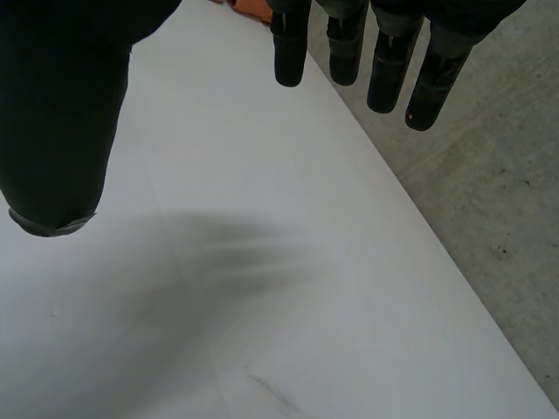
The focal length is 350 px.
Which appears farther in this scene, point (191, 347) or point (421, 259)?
point (421, 259)

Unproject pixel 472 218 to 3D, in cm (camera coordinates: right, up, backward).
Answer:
(34.5, -2.1, -60.1)

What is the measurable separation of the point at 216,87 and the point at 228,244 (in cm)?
23.5

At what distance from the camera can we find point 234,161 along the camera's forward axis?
1.151 ft

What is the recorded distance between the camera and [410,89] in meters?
0.681

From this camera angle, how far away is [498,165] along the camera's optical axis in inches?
22.71

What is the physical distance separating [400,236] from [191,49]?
39.5cm

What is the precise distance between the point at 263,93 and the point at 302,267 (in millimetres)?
296

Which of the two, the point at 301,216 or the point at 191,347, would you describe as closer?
the point at 191,347

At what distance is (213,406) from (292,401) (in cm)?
5.9

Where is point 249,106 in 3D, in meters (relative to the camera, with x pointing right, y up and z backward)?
(-0.035, 0.132, -0.451)

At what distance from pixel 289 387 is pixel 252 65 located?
47.6 cm

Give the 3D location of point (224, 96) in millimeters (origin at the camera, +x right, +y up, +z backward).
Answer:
(-64, 137, -426)

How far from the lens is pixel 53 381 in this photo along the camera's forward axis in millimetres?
156

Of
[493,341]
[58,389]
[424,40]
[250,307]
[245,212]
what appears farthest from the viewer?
[424,40]

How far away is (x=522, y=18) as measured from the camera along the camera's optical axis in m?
0.557

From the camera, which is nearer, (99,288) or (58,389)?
(58,389)

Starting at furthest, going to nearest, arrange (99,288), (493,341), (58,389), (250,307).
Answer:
(493,341) → (250,307) → (99,288) → (58,389)

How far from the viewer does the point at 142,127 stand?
30.1 cm

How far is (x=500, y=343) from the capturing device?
528 millimetres

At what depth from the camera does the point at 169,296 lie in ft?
0.716

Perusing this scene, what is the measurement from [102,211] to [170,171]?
0.245 ft

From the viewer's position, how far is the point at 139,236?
0.232 m
